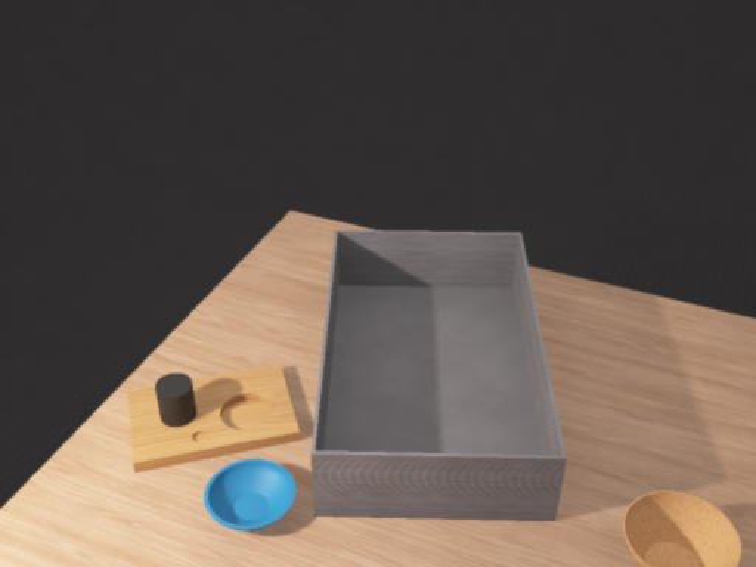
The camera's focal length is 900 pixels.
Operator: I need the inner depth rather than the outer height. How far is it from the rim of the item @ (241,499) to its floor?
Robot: roughly 0.7 in
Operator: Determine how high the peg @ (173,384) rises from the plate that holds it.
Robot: roughly 1.6 in
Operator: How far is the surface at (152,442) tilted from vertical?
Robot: roughly 90°
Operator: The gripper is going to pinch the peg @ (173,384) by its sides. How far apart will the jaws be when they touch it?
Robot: roughly 1.4 in
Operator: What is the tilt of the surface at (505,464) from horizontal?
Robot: roughly 87°
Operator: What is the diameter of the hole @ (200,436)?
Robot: roughly 0.6 in
